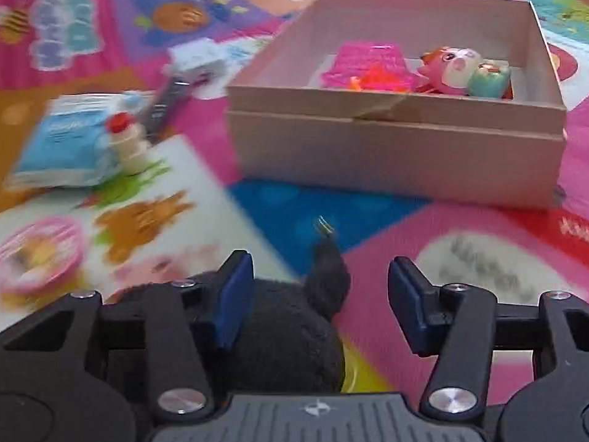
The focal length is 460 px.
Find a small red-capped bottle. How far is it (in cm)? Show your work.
Pixel: (127, 139)
Edges: (117, 112), (140, 172)
Apparent span = √((140 - 117)² + (172 - 112)²) = 64 px
Physical span ≈ 4.8 cm
Depth = focal length × physical span / apparent span = 460 × 4.8 / 64 = 34.5 cm
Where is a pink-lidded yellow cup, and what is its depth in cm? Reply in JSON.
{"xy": [34, 265], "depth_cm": 18.9}
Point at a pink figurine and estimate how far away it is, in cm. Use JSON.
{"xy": [459, 71], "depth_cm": 32.5}
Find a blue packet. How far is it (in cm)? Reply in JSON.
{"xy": [65, 148], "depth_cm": 30.8}
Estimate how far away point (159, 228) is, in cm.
27.4
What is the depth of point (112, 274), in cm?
24.1
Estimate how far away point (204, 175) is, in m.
0.317
